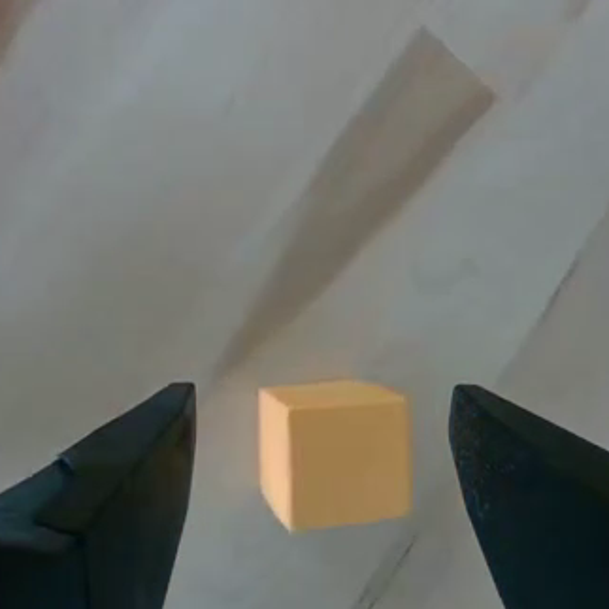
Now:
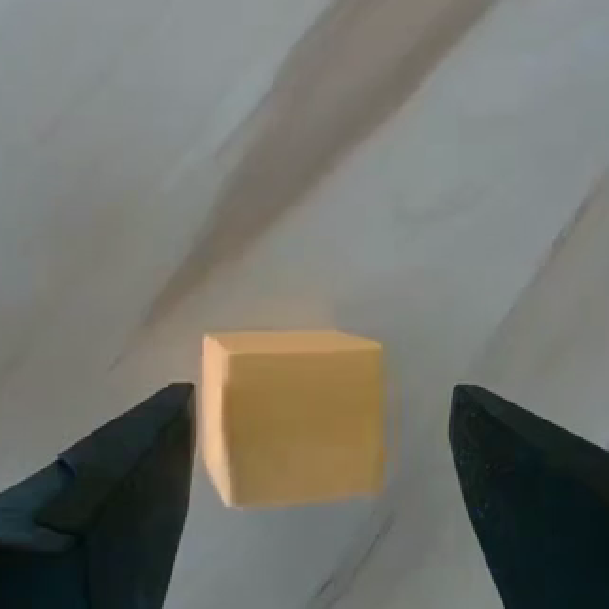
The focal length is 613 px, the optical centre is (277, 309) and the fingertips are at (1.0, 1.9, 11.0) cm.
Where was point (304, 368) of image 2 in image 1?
[346, 419]
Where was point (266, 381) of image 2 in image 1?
[317, 430]
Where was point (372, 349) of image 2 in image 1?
[398, 402]
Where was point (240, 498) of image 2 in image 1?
[297, 524]
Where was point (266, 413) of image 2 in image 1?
[316, 454]
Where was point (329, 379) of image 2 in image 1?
[365, 427]
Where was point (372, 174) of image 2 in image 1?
[395, 250]
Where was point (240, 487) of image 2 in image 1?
[296, 514]
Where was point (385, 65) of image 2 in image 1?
[403, 159]
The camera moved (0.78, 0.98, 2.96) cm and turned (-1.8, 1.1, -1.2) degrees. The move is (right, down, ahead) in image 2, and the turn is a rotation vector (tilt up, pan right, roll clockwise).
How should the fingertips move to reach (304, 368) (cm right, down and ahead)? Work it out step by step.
Match in image 1: (346, 419)
Lens distortion: small
With the camera's turn undone = (346, 419) rotated by (1.8, -1.1, 1.2) degrees = (332, 400)
Disparity in y = 400 - 368 = 32 px
Pixels from centre = 400 - 309 = 91 px
Depth = (focal length * move down - pixels from centre * move ahead) / disparity = (613 * 0.98 - 91 * 2.96) / 32 = (600.74 - 269.36) / 32 = 331.38 / 32 = 10.4 cm
Right of the camera = (x - centre x) * depth / focal length = (304 - 277) * 10.4 / 613 = 0.5 cm
Down from the camera = (y - centre y) * depth / focal length = (368 - 309) * 10.4 / 613 = 1.0 cm
Offset = (right, down, depth) - fingertips = (0.5, 1.0, 10.4) - (1.0, 1.9, 11.0) = (-0.5, -0.9, -0.6) cm
Between the fingers? maybe
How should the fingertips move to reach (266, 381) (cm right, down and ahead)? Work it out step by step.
Match in image 1: (317, 430)
Lens distortion: small
With the camera's turn undone = (317, 430) rotated by (1.8, -1.1, 1.2) degrees = (303, 411)
Disparity in x = 303 - 266 = 37 px
Pixels from centre = 303 - 277 = 26 px
Depth = (focal length * move right - pixels from centre * move ahead) / disparity = (613 * 0.78 - 26 * 2.96) / 37 = (478.14 - 76.96) / 37 = 401.18 / 37 = 10.8 cm
Right of the camera = (x - centre x) * depth / focal length = (266 - 277) * 10.8 / 613 = -0.2 cm
Down from the camera = (y - centre y) * depth / focal length = (381 - 309) * 10.8 / 613 = 1.3 cm
Offset = (right, down, depth) - fingertips = (-0.2, 1.3, 10.8) - (1.0, 1.9, 11.0) = (-1.2, -0.6, -0.2) cm
Between the fingers? yes
